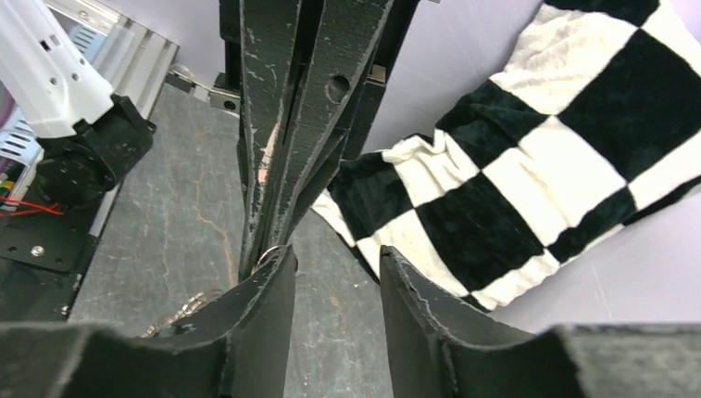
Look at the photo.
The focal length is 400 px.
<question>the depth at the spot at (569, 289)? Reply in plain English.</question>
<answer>I'd say 74.2 centimeters.</answer>
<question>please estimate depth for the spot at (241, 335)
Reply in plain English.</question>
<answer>It's 7.0 centimeters away.</answer>
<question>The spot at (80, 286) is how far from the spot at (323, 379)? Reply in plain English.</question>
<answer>The distance is about 32.4 centimeters.</answer>
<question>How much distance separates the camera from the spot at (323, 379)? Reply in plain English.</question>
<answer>Roughly 54.6 centimeters from the viewpoint.</answer>
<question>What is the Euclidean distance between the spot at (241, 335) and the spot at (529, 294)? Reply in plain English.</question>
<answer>approx 83.7 centimeters</answer>
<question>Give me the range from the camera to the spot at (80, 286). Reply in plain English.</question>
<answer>The spot at (80, 286) sits about 41.9 centimeters away.</answer>
